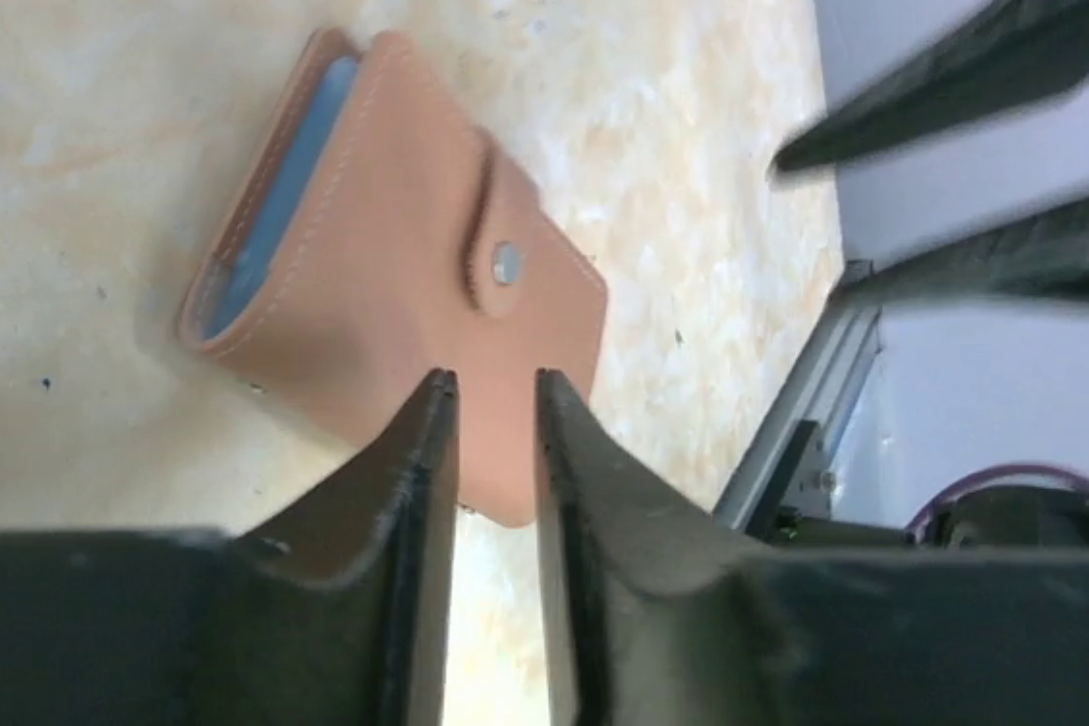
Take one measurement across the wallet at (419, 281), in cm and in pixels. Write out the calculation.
Real span ≈ 7.5 cm
Edge pixels: (338, 436), (494, 141)
Apparent span = √((494 − 338)² + (436 − 141)²) = 334 px
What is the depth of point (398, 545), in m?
0.075
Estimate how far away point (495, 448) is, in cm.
19.4
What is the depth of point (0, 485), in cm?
12.4
